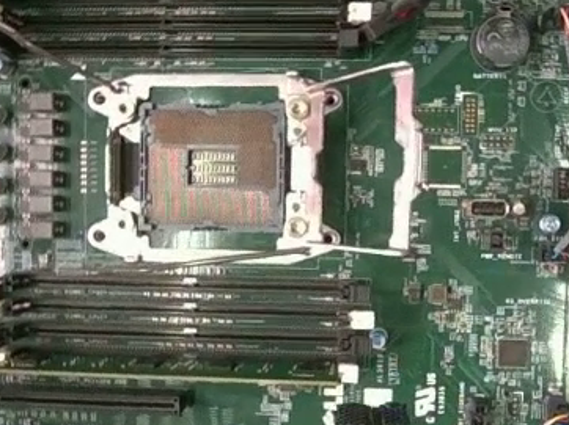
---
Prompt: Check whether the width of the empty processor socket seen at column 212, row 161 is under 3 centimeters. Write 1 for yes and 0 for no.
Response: 0

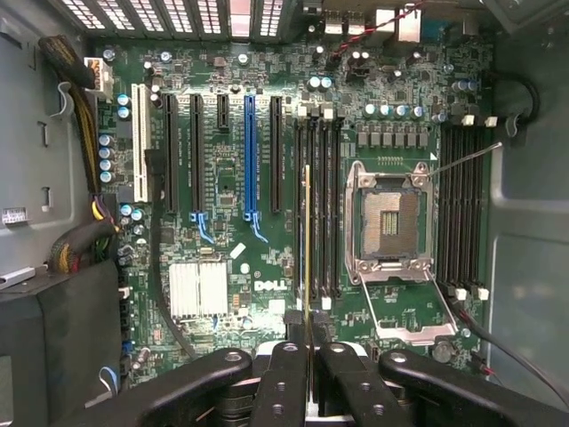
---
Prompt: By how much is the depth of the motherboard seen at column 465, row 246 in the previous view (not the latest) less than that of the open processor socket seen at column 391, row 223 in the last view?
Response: 4.6 centimeters.

